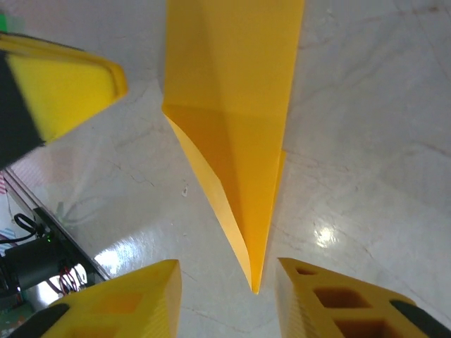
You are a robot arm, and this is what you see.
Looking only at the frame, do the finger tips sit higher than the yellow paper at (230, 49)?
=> no
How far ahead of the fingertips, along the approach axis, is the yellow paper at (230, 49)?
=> 0.092 metres
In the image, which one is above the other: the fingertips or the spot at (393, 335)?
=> the fingertips
